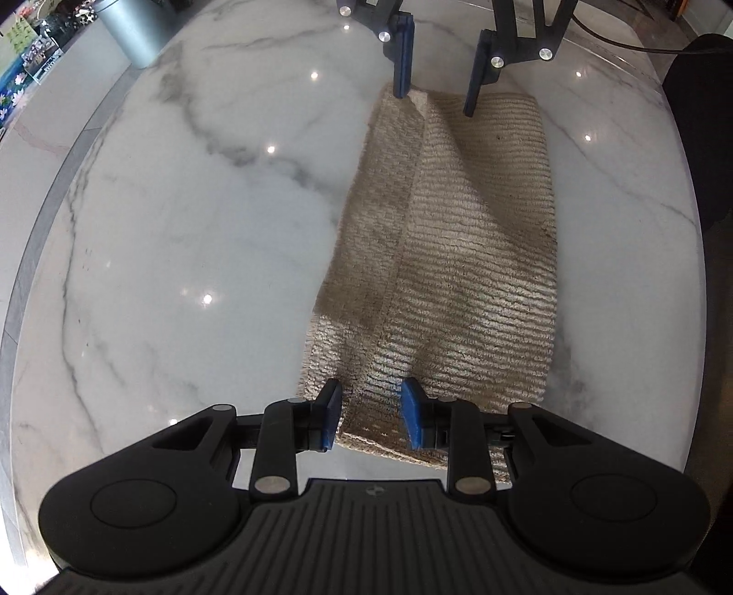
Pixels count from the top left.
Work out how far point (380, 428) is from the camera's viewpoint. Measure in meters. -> Maybe 0.16 m.
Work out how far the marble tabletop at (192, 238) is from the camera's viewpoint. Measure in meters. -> Maybe 0.20 m.
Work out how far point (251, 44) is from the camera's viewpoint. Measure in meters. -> Maybe 0.25 m.
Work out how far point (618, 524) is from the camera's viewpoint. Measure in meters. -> Maybe 0.04 m.
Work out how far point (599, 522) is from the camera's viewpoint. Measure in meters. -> Maybe 0.04 m.
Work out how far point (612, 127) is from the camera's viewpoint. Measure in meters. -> Maybe 0.20 m.
